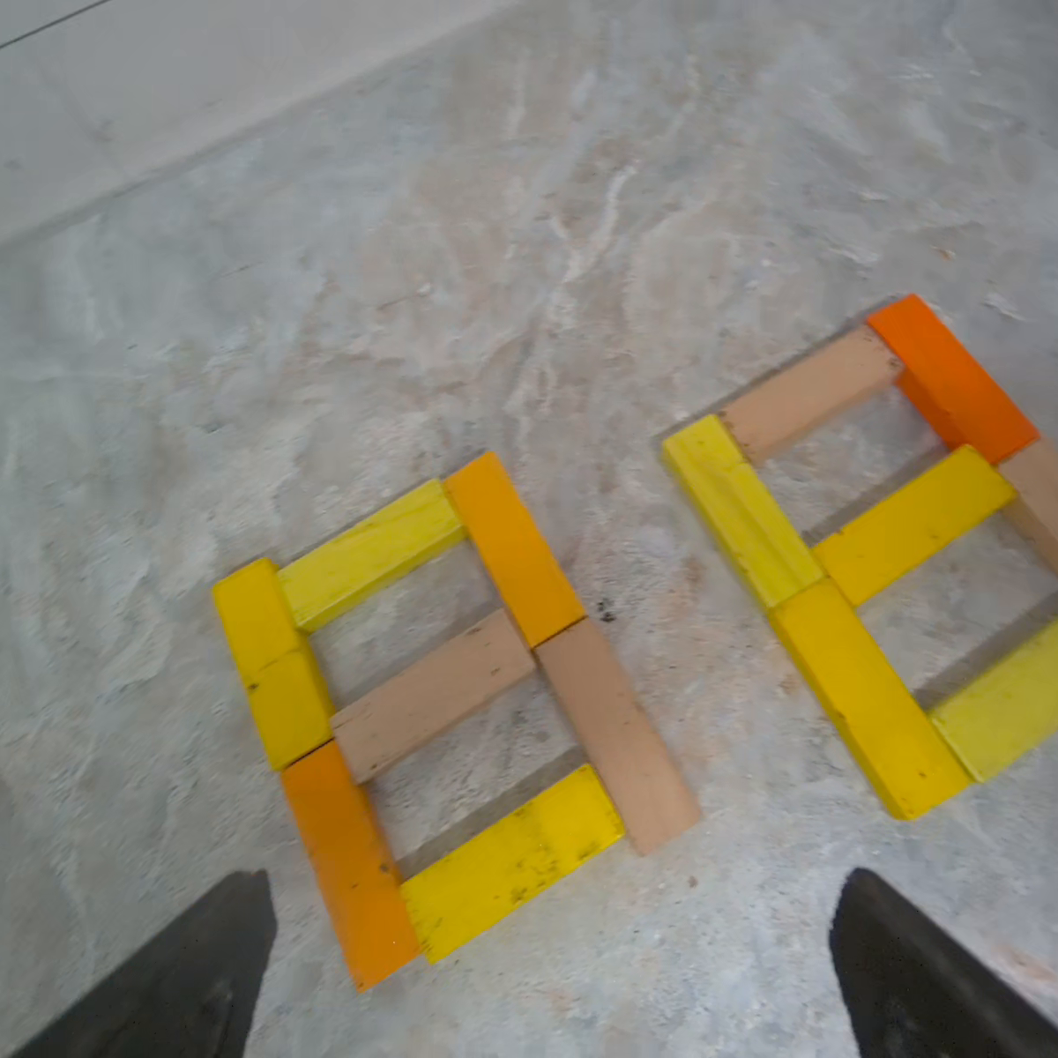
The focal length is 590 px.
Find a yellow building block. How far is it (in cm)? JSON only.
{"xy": [948, 501], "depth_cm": 26.2}
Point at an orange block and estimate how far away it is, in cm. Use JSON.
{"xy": [348, 853], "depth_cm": 24.1}
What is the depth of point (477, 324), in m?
0.327
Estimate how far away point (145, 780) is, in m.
0.270
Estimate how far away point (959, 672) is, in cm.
25.4
